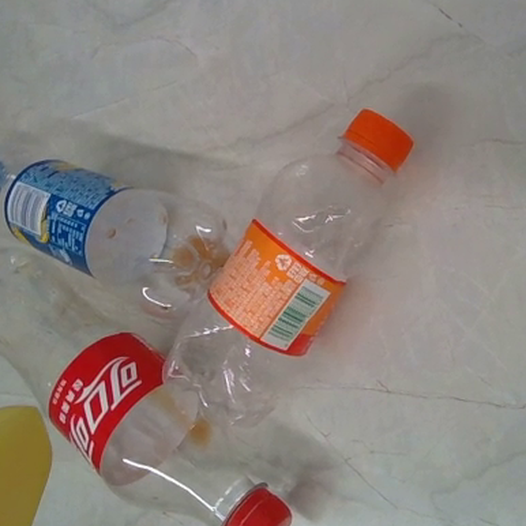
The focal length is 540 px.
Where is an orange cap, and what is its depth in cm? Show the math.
Location: (372, 131)
Edges: (353, 120), (406, 155)
Size in the image = √((406 - 353)² + (155 - 120)²) = 64 px
Actual size ≈ 2.8 cm
Depth = focal length · actual size / size in the image = 540 · 2.8 / 64 = 23.6 cm
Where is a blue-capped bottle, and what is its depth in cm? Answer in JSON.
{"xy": [151, 244], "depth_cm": 26.4}
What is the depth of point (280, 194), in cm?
23.9
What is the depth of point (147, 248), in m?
0.26
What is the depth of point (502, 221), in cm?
24.5
